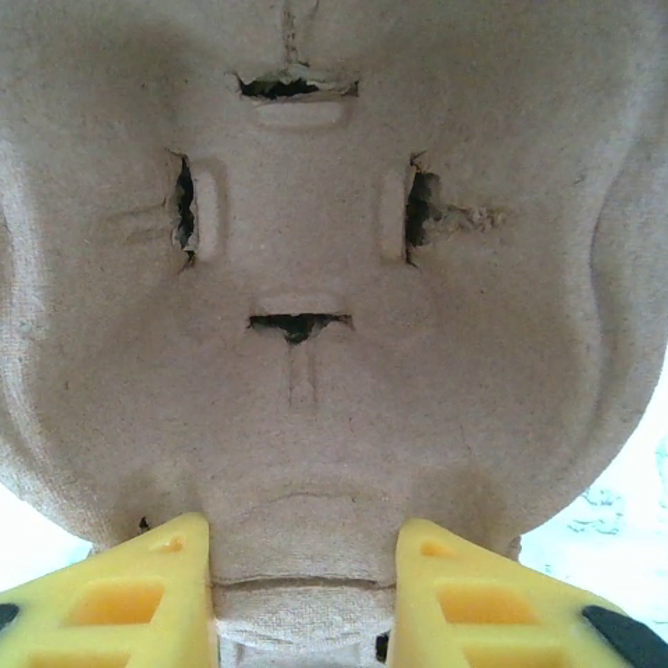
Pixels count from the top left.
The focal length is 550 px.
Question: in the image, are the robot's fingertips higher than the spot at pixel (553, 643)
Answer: yes

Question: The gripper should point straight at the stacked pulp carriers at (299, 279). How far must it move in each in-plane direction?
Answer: left 0.1 cm, up 3.5 cm

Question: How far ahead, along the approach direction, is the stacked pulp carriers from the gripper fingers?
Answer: ~4.1 cm

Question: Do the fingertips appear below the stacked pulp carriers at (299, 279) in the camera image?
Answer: yes

